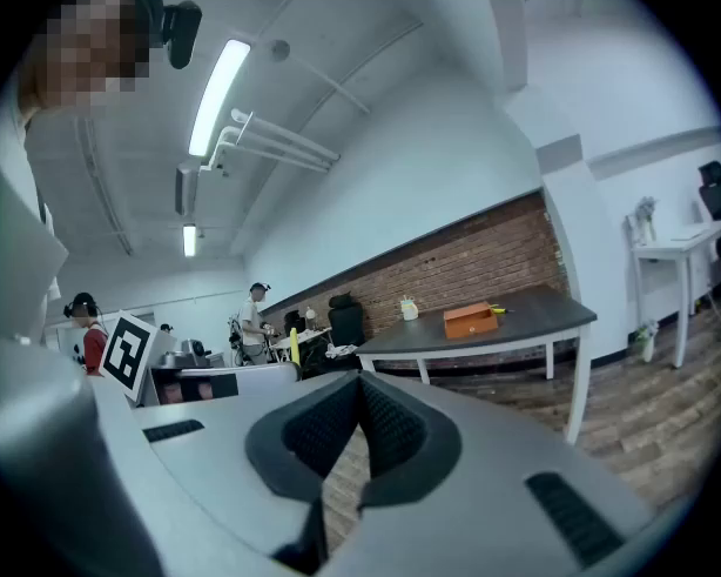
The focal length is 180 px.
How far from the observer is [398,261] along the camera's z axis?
1.805m

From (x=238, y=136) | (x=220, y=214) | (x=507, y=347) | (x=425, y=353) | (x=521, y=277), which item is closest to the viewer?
(x=507, y=347)

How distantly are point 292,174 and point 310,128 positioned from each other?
80.7 cm

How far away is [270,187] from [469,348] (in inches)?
124.45

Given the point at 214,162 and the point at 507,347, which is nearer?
the point at 507,347

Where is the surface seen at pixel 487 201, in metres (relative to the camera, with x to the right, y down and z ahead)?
(0.977, -0.660, 1.111)

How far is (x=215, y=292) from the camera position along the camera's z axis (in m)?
3.627

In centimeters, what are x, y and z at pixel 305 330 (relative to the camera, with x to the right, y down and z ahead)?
(-79.4, 61.9, 248.6)

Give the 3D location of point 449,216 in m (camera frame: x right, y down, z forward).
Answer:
(0.732, -0.588, 1.320)

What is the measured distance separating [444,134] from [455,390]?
88.92 inches

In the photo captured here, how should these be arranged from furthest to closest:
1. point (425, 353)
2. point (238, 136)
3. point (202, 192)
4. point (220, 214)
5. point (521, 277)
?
point (220, 214) > point (202, 192) > point (238, 136) > point (521, 277) > point (425, 353)

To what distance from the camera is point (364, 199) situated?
179.0 centimetres

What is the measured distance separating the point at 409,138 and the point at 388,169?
378mm

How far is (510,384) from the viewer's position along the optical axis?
1.099 metres

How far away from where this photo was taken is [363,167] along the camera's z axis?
1726 mm

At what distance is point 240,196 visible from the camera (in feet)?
7.994

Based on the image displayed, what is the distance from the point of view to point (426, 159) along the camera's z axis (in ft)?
4.340

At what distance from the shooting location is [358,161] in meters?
1.746

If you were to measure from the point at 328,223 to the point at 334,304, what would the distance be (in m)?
1.038

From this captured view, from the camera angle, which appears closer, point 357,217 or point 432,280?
point 432,280

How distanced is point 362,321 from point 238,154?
2.693 meters

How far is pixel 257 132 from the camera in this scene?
4.728 ft
